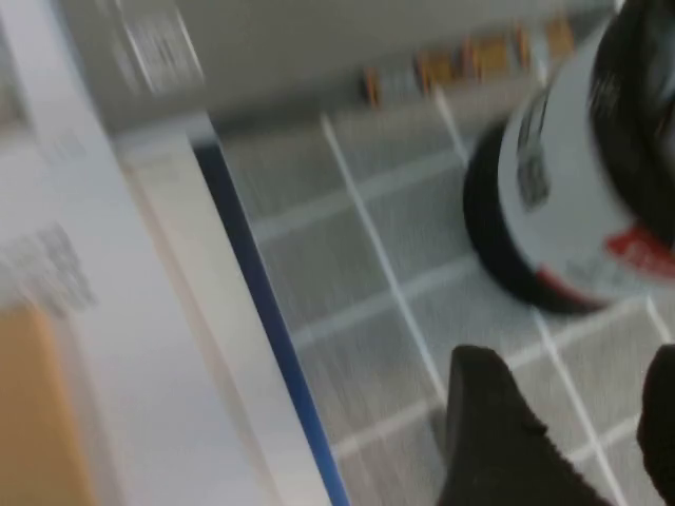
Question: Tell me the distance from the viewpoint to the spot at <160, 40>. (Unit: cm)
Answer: Approx. 23 cm

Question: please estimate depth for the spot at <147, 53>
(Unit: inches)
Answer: Approx. 9 in

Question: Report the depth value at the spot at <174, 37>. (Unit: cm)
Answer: Approx. 23 cm

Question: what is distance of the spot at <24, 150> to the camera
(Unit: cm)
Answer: Approx. 16 cm

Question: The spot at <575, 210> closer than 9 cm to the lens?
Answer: No

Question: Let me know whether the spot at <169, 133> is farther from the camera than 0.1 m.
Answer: Yes

